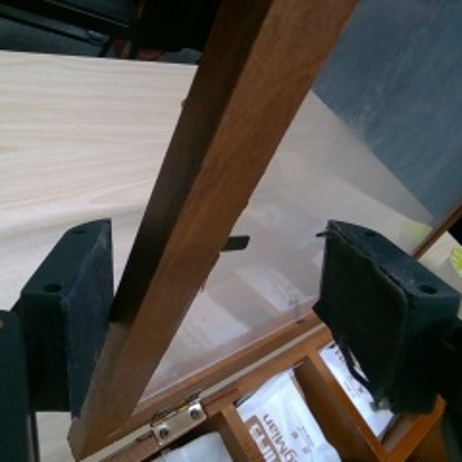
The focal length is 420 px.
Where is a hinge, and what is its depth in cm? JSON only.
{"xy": [174, 422], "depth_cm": 16.4}
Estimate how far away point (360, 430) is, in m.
0.198
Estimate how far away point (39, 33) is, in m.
1.474
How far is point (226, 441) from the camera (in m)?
0.173
